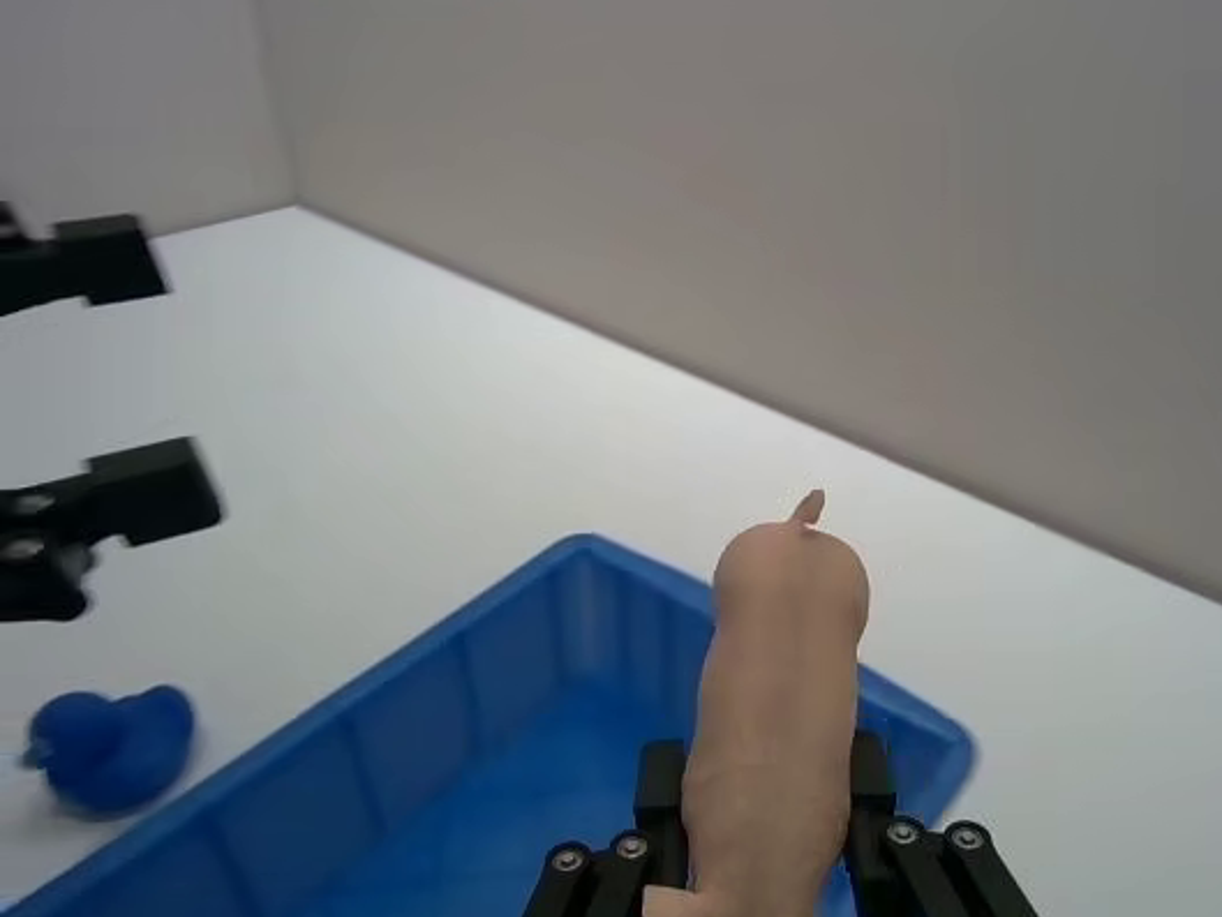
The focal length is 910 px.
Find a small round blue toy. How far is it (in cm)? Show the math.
Pixel: (109, 754)
Endpoints: (104, 698), (113, 813)
Size in pixels = √((113 − 104)² + (813 − 698)²) = 115 px
Physical size ≈ 4.2 cm
Depth = focal length × physical size ÷ size in pixels = 910 × 4.2 ÷ 115 = 33.2 cm
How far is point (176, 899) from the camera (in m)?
0.26
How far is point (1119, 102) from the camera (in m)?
0.40
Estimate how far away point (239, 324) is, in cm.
63.5
